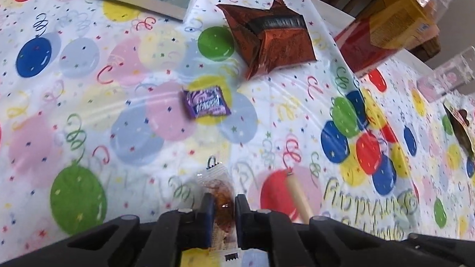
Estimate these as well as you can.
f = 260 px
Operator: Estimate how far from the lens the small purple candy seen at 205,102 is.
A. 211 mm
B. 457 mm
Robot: A
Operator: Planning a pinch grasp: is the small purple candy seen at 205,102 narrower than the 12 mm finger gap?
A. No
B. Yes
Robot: A
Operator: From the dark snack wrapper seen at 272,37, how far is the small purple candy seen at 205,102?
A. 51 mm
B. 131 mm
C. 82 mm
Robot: C
